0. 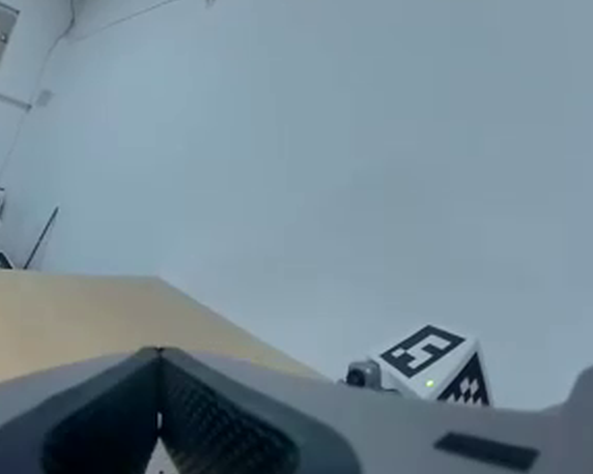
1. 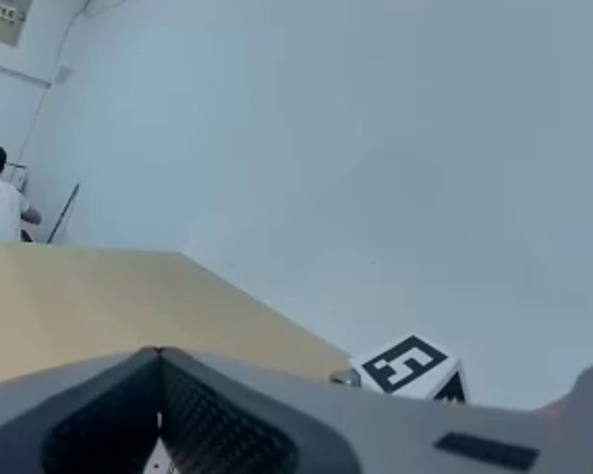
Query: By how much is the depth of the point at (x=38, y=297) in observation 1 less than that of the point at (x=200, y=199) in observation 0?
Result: 69.2 centimetres
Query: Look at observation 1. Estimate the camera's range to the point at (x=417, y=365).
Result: 25.2 centimetres
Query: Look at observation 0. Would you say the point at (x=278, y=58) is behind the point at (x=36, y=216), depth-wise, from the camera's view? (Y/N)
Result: N
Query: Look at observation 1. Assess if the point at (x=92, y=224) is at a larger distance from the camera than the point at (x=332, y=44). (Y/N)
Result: Y
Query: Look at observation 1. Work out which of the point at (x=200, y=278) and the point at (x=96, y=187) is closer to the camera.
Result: the point at (x=200, y=278)
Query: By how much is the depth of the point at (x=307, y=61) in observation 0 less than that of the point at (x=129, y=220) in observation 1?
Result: 33.1 centimetres
